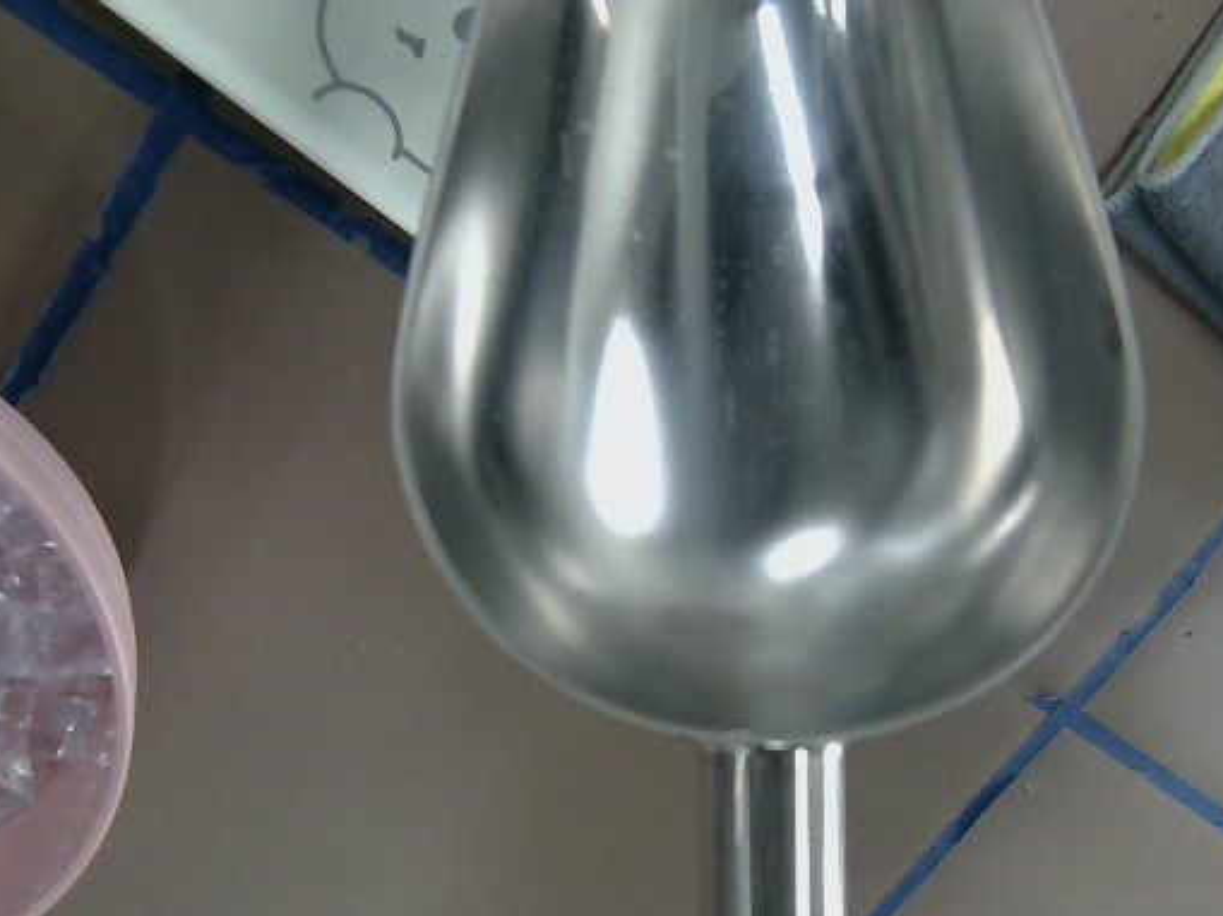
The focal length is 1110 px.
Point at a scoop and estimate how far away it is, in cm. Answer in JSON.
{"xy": [772, 402], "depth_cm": 11.7}
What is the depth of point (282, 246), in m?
0.343
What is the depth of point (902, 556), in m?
0.123
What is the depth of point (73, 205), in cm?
32.9
